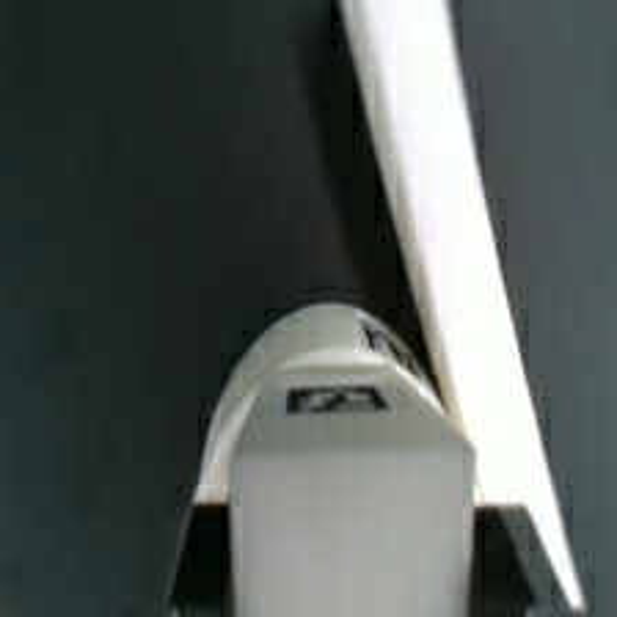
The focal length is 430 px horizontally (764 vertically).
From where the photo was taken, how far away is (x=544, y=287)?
166 millimetres

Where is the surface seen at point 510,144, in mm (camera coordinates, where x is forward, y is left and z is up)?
(157, -71, 32)

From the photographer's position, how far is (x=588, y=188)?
16.2 centimetres

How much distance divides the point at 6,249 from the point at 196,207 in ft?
0.214

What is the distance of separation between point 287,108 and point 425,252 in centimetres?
5.5

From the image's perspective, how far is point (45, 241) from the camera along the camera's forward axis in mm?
150

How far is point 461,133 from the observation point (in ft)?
0.407

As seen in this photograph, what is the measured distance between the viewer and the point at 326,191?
155mm

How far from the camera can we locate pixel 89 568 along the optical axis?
0.555 feet

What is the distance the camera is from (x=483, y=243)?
0.129 m

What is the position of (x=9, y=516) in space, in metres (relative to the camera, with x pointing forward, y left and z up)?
(0.164, 0.114, -0.045)

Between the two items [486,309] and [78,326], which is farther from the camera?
[78,326]

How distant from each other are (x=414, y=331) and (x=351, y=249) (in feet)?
0.100

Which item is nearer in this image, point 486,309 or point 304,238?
point 486,309

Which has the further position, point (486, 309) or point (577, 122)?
point (577, 122)

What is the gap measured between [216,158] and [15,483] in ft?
0.337

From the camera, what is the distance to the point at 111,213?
0.151 meters

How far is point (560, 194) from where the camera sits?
16.1cm

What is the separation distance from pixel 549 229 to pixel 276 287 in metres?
0.102

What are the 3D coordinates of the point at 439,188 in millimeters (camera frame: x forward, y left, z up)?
(126, -37, 19)

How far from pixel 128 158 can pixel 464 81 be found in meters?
0.117
